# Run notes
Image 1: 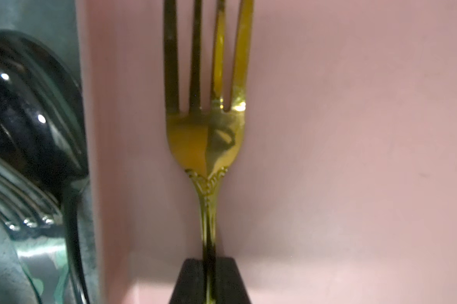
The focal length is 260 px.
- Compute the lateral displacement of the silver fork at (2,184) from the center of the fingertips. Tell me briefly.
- For the silver fork at (2,184): 3.1 in left.
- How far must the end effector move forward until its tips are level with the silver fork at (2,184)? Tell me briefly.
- Approx. 0.7 in.
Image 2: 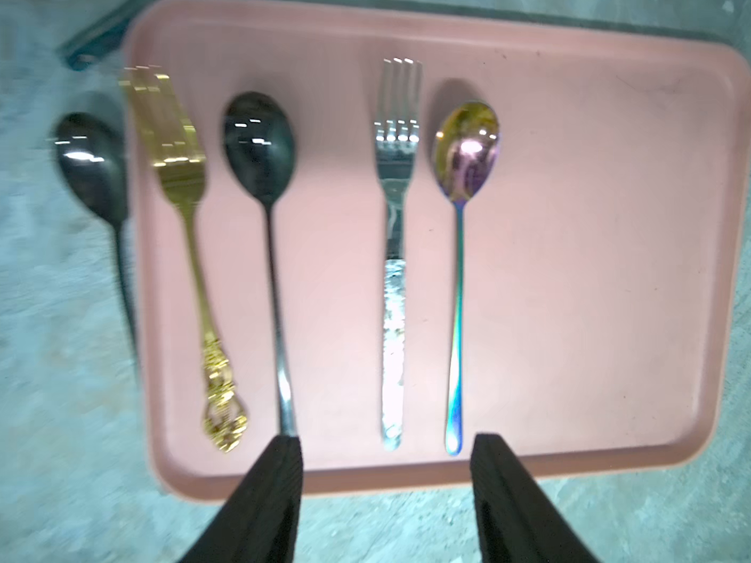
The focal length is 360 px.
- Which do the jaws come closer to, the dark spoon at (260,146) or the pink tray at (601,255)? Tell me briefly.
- That's the dark spoon.
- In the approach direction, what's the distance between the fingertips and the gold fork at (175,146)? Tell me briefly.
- The gold fork at (175,146): 5.7 in.
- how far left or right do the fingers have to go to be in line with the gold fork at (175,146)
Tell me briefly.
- It comes to 4.8 in left.
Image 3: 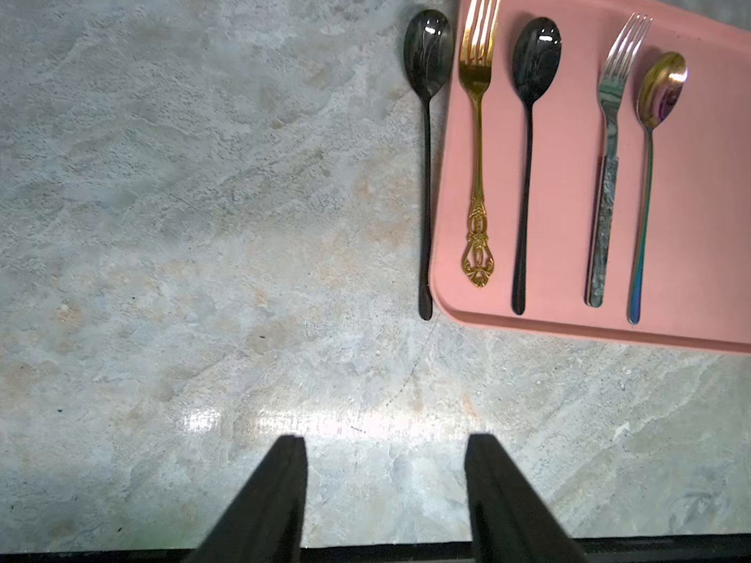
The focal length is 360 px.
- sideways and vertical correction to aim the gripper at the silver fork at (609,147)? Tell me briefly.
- Shift it 7.4 in right and 0.9 in up.
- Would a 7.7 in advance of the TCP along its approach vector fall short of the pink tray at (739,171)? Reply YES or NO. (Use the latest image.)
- YES
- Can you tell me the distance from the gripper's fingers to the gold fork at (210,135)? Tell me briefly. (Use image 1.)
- 1.8 in.
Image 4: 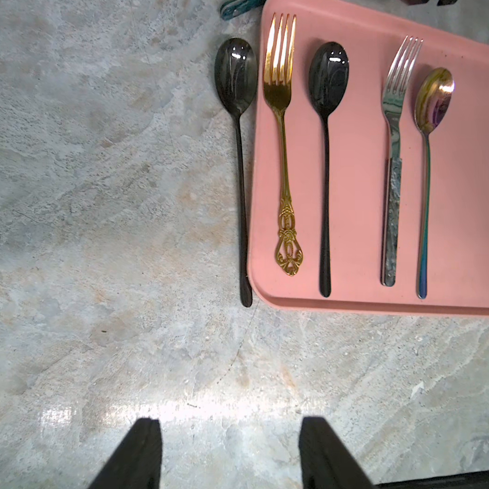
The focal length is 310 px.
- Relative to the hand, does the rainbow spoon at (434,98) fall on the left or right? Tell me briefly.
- Right, no doubt.
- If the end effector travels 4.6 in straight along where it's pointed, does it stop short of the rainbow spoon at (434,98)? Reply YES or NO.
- YES
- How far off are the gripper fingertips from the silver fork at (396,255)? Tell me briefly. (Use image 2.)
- Something like 5.5 in.
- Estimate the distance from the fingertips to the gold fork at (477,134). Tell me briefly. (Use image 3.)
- roughly 9.3 in
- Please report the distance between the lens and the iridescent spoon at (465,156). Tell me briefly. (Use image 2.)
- 8.4 in or so.
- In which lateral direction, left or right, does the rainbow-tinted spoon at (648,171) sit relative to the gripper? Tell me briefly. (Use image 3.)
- Should be right.
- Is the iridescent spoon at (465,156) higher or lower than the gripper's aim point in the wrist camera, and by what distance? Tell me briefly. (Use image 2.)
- Move 1.4 in up.
